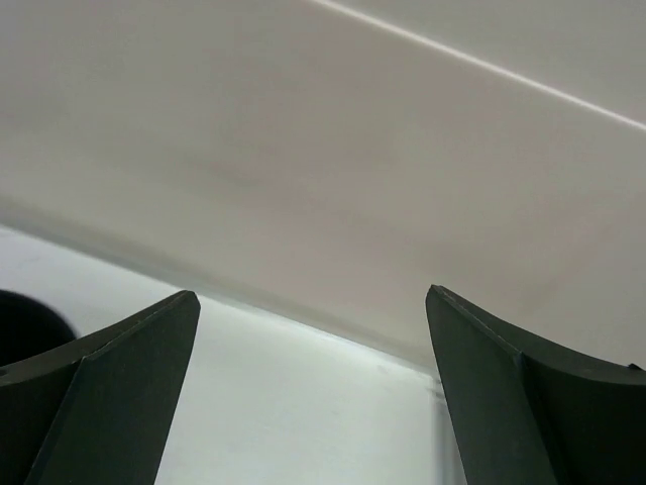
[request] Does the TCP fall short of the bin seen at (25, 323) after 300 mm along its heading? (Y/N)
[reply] N
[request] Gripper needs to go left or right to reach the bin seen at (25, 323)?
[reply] left
